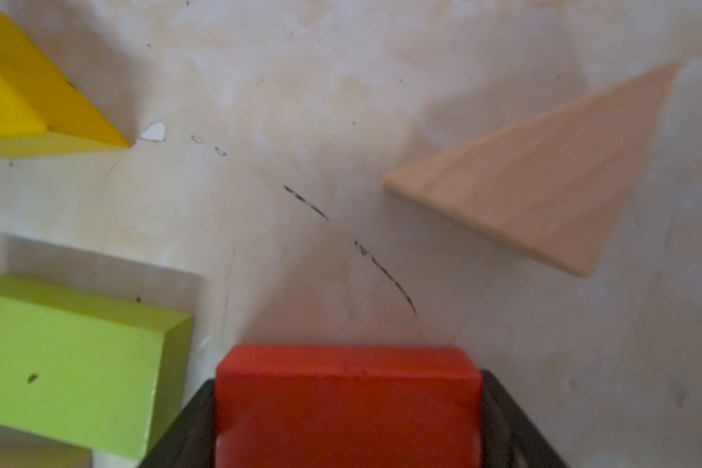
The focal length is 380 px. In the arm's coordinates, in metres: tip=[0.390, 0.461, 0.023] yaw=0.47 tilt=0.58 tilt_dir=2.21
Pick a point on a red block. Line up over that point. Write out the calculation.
Red block: at (345, 419)
Spot straight below the gripper: (335, 405)
Gap right in the image ≈ 0.003 m
Gap up in the image ≈ 0.002 m
Image right, in the arm's axes = (cos(yaw), sin(yaw)) = (cos(0.47), sin(0.47)) = (0.892, 0.453)
Image up, in the arm's axes = (-sin(yaw), cos(yaw)) = (-0.453, 0.892)
Move = gap right * image right + gap up * image up = 0.003 * (0.892, 0.453) + 0.002 * (-0.453, 0.892) = (0.002, 0.003) m
New position = tip + move = (0.390, 0.461) + (0.002, 0.003) = (0.392, 0.464) m
Length of the move = sqrt(0.002^2 + 0.003^2) = 0.004 m
Lined up before moving (within 0.02 m)? 0.004 < 0.02, so yes
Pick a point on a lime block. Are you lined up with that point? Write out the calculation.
Lime block: at (53, 366)
Spot straight below the gripper: (335, 405)
Gap right in the image ≈ -0.069 m
Gap up in the image ≈ 0.008 m
Image right, in the arm's axes = (cos(yaw), sin(yaw)) = (cos(0.47), sin(0.47)) = (0.892, 0.453)
Image up, in the arm's axes = (-sin(yaw), cos(yaw)) = (-0.453, 0.892)
Move = gap right * image right + gap up * image up = -0.069 * (0.892, 0.453) + 0.008 * (-0.453, 0.892) = (-0.065, -0.024) m
New position = tip + move = (0.390, 0.461) + (-0.065, -0.024) = (0.325, 0.437) m
Length of the move = sqrt((-0.065)^2 + (-0.024)^2) = 0.069 m
Lined up (within 0.02 m)? 0.069 >= 0.02, so no
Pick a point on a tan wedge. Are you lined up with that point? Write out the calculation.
Tan wedge: at (534, 184)
Spot straight below the gripper: (335, 405)
Gap right in the image ≈ 0.039 m
Gap up in the image ≈ 0.048 m
Image right, in the arm's axes = (cos(yaw), sin(yaw)) = (cos(0.47), sin(0.47)) = (0.892, 0.453)
Image up, in the arm's axes = (-sin(yaw), cos(yaw)) = (-0.453, 0.892)
Move = gap right * image right + gap up * image up = 0.039 * (0.892, 0.453) + 0.048 * (-0.453, 0.892) = (0.013, 0.060) m
New position = tip + move = (0.390, 0.461) + (0.013, 0.060) = (0.403, 0.521) m
Length of the move = sqrt(0.013^2 + 0.060^2) = 0.061 m
Lined up (within 0.02 m)? 0.061 >= 0.02, so no
